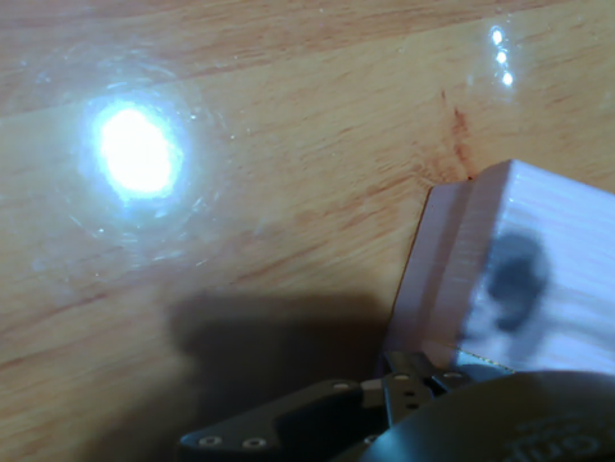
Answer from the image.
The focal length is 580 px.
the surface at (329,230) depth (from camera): 10.9 in
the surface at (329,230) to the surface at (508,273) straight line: 3.6 in
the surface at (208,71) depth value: 10.3 in
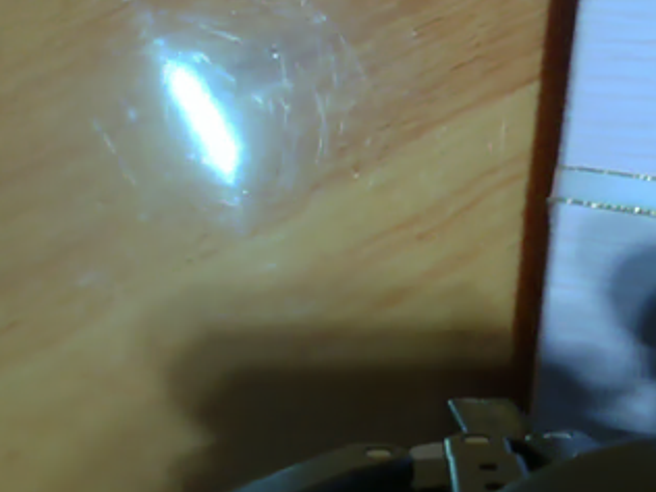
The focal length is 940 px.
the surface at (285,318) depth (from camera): 10.7 in
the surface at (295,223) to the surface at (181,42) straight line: 2.4 in
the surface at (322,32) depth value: 10.6 in
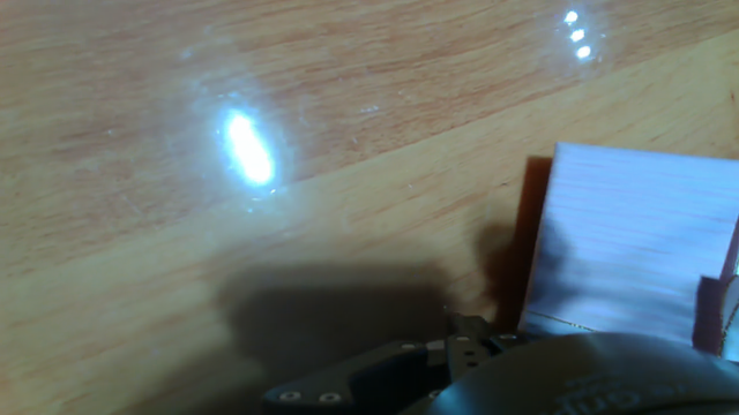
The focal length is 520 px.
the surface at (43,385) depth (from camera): 7.8 in
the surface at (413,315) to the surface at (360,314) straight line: 1.0 in
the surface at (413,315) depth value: 9.2 in
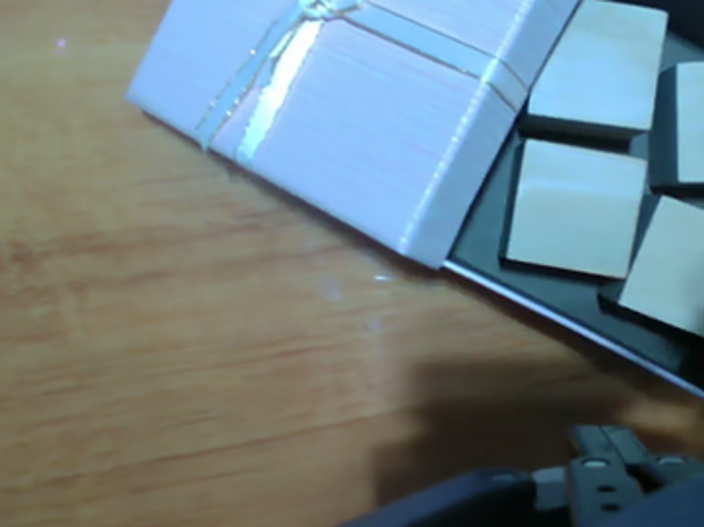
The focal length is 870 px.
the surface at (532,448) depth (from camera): 15.9 in
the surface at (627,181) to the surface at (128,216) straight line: 8.7 in
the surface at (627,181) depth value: 13.5 in
